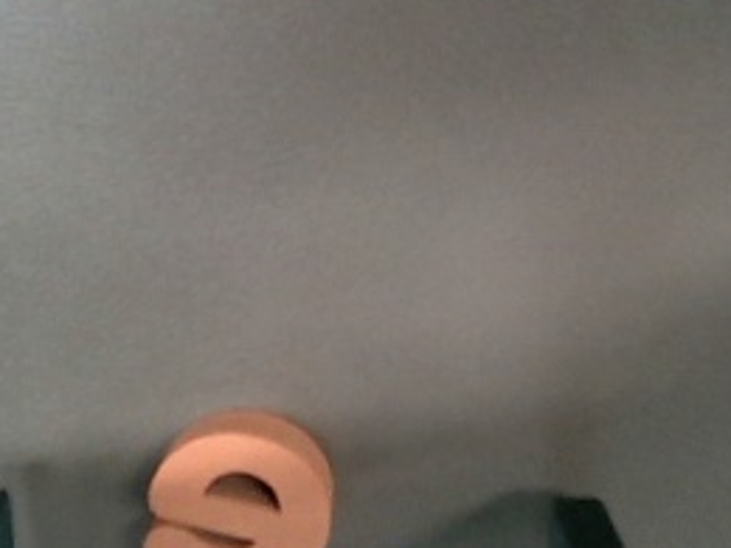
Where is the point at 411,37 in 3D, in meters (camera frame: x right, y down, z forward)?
(0.006, -0.031, 0.139)

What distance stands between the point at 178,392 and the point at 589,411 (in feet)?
0.188

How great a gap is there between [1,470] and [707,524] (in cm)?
10.1

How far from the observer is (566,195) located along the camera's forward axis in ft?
0.475

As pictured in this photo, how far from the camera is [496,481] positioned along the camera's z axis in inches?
6.25

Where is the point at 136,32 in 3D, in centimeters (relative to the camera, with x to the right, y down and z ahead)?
(-3.0, -3.2, 14.0)

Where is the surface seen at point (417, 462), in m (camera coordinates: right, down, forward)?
(0.007, 0.026, 0.158)

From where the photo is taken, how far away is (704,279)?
0.148m

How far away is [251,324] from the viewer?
152mm

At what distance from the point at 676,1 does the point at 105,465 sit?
102 mm

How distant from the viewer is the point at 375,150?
144 millimetres

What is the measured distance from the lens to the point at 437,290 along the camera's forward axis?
150mm

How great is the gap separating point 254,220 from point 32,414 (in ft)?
0.143

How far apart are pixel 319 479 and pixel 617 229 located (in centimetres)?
5.2

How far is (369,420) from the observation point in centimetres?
15.6

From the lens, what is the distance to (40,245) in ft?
0.491

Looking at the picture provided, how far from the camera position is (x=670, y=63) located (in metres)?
0.138

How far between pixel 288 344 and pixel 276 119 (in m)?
0.032
